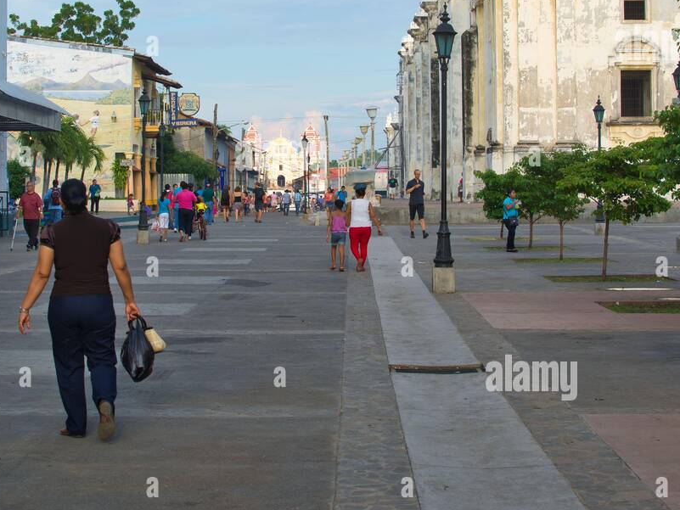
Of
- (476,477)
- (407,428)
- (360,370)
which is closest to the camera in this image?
(476,477)

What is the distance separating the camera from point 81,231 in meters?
7.46

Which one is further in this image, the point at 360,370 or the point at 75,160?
the point at 75,160

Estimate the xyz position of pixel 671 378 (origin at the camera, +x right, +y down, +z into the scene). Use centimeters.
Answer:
(297, 110, 978)

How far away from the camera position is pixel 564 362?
10.5 m

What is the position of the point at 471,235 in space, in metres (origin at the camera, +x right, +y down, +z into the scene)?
(4.18, -0.63, 34.18)

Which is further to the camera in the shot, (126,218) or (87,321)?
(126,218)

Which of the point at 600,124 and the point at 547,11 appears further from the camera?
the point at 547,11

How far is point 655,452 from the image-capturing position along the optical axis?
7.16 m

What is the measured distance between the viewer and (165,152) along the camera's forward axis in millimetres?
71677

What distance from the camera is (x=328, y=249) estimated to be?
2742cm

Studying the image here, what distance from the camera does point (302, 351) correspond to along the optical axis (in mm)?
11216

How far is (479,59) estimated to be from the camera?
54.1 metres

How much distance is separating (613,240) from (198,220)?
40.3ft

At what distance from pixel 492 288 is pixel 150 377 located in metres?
8.82

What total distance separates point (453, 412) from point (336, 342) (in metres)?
3.57

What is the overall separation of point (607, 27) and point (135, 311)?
43.5 meters

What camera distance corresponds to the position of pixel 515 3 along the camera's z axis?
154 feet

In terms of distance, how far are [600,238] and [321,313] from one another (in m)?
19.2

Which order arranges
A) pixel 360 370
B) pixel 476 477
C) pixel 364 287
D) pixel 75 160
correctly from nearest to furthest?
pixel 476 477 → pixel 360 370 → pixel 364 287 → pixel 75 160

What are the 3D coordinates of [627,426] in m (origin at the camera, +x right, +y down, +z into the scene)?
(2.08, 1.24, 7.91)

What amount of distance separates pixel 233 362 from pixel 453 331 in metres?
3.13

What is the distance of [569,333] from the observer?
1249 centimetres
